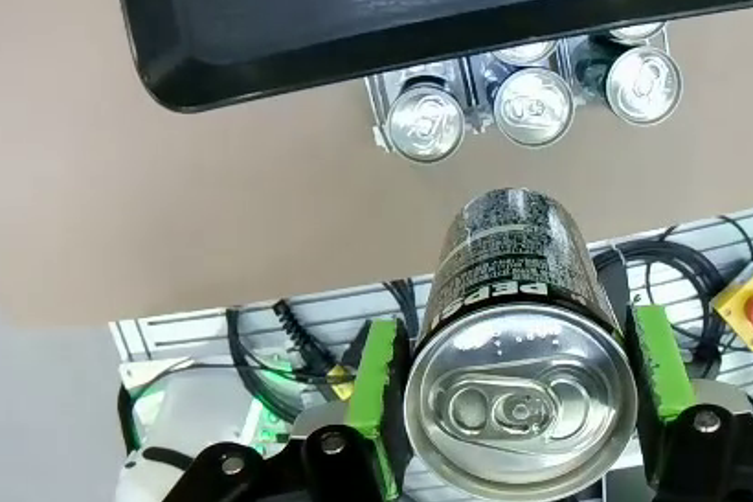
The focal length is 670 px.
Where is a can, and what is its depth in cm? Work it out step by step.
Position in the image: (531, 100)
Opposite edges: (492, 112), (571, 103)
Size in the image = sqrt((571 - 492)^2 + (112 - 103)^2) = 80 px
Real size: about 5.1 cm
Depth = focal length * real size / size in the image = 670 * 5.1 / 80 = 42.7 cm
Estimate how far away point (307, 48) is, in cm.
32.8
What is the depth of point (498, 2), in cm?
32.2
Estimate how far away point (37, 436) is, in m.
1.62
